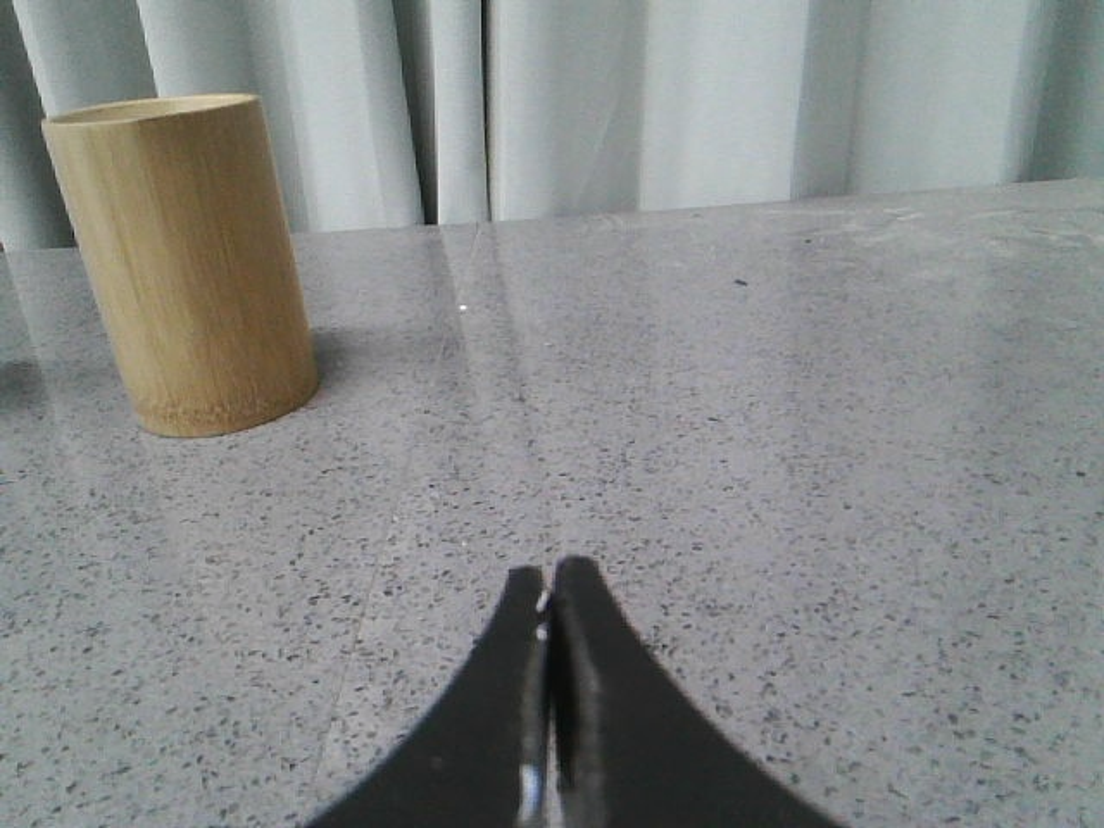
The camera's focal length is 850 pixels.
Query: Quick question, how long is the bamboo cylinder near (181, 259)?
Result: around 5.8 in
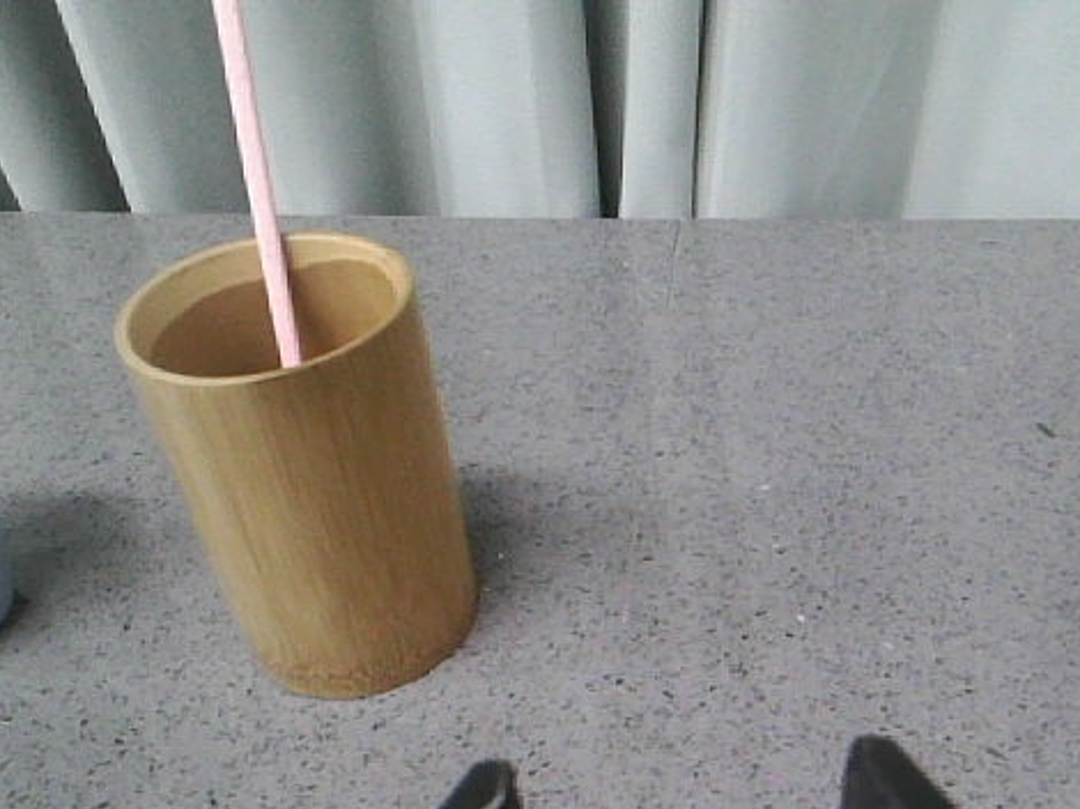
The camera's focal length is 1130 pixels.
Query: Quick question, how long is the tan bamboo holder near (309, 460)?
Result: around 5.8 in
